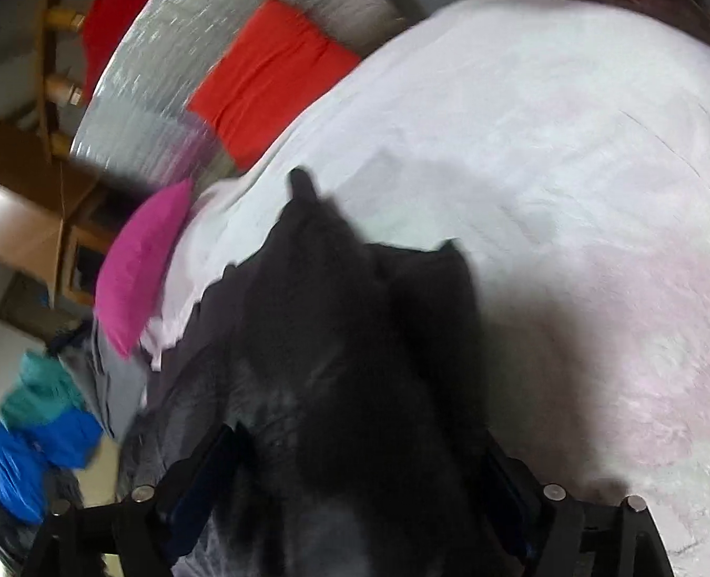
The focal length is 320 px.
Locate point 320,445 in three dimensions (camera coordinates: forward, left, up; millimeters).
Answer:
(81, 10, -43)

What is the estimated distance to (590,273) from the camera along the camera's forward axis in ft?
0.337

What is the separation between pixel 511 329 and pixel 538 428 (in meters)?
0.041

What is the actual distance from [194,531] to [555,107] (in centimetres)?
25.6

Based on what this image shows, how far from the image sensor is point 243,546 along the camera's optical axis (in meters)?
0.075

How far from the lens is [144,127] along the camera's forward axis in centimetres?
75.6

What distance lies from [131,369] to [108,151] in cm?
71.8

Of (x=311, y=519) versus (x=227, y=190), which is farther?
(x=227, y=190)

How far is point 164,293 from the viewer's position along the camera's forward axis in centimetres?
62.7

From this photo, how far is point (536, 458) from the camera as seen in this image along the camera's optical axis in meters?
0.087

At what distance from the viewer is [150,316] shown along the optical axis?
63.2cm

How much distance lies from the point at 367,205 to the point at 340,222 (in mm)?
98

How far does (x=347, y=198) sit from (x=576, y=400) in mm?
221

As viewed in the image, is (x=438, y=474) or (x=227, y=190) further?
(x=227, y=190)

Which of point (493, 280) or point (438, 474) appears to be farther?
point (493, 280)

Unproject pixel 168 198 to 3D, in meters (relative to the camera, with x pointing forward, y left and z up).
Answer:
(0.557, 0.368, 0.196)

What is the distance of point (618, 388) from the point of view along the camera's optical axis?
7.8 centimetres

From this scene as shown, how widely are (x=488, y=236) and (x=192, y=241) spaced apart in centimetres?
59.3

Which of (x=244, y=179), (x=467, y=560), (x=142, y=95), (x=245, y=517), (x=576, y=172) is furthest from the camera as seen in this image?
(x=142, y=95)

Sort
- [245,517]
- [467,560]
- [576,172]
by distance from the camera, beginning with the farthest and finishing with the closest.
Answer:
[576,172] → [245,517] → [467,560]

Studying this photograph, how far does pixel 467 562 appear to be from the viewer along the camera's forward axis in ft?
0.178

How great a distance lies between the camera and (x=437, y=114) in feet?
0.738

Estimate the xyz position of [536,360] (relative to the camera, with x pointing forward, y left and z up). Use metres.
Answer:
(0.105, -0.068, -0.025)
